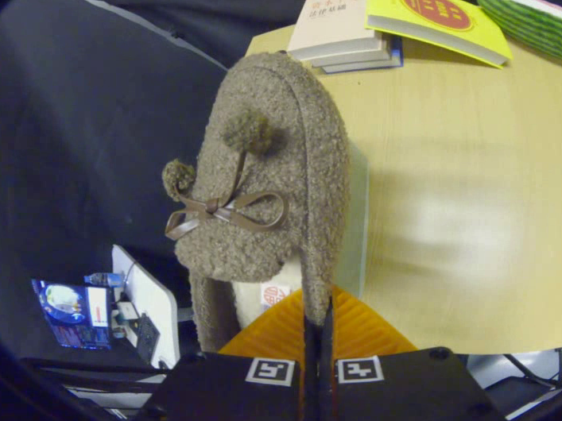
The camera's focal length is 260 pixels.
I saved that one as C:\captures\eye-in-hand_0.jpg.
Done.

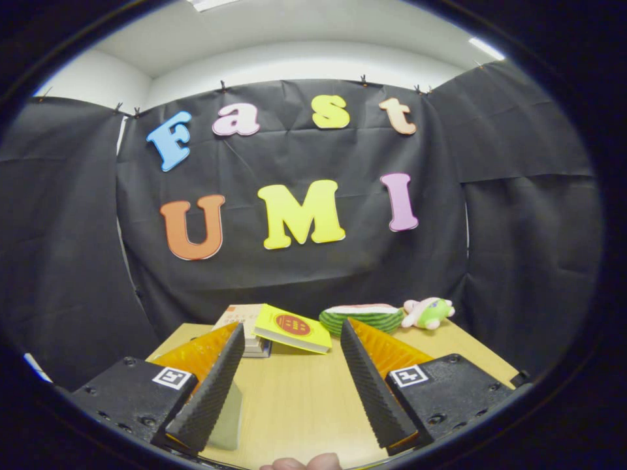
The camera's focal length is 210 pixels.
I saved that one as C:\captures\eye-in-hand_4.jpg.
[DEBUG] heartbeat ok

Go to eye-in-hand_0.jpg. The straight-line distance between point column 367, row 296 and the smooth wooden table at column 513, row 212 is 26.8 centimetres.
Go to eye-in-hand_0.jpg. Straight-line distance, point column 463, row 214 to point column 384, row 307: 20.2 centimetres.
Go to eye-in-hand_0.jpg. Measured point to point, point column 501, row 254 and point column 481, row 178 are 13.4 centimetres apart.
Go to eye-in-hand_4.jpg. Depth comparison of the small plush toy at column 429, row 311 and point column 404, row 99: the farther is point column 404, row 99.
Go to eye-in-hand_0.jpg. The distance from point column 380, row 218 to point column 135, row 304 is 100.2 centimetres.
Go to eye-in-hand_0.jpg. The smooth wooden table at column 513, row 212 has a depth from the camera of 26.0 centimetres.
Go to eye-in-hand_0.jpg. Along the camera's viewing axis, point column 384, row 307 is 35.7 centimetres out.
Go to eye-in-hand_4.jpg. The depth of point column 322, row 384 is 45.2 centimetres.
